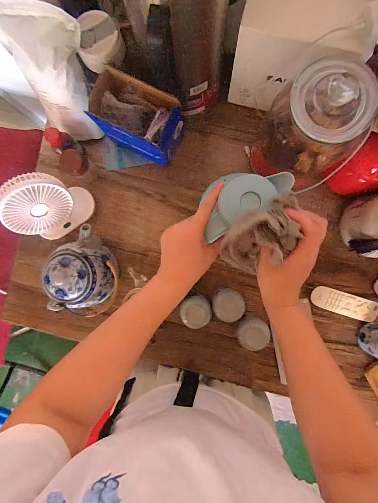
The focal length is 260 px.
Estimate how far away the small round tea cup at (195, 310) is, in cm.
52.3
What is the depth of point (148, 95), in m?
0.470
